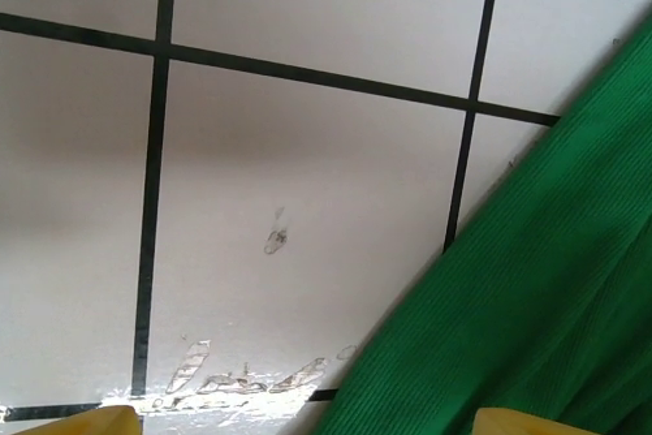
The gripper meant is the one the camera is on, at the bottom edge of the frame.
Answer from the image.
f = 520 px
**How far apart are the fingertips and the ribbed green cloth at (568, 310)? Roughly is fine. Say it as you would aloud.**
fourteen centimetres

